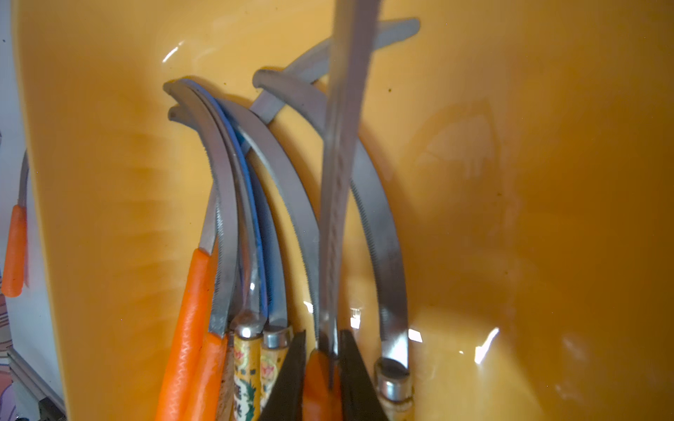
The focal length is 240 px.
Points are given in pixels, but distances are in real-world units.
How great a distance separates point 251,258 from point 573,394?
0.494 ft

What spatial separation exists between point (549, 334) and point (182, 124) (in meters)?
0.225

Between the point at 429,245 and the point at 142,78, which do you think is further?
the point at 142,78

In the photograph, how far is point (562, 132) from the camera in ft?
0.267

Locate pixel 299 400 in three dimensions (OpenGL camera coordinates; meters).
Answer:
(-0.007, -0.049, -0.065)

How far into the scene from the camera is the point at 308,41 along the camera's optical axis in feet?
0.397

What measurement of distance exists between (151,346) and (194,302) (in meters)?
0.057

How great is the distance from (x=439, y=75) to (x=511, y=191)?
0.052m

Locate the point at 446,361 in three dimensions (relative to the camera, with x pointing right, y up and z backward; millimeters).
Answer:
(56, -65, -109)

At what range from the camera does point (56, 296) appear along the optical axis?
13.6 centimetres

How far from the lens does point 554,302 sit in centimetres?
8.8

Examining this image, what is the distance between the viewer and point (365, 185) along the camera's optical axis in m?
0.105

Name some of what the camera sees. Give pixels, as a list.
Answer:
- orange-handled sickle [342, 182]

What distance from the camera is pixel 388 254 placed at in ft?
0.346

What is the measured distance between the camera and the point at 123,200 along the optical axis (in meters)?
0.158

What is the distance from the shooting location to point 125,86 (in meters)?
0.154

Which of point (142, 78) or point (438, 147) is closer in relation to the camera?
point (438, 147)

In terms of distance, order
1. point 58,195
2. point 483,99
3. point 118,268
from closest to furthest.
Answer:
1. point 483,99
2. point 58,195
3. point 118,268
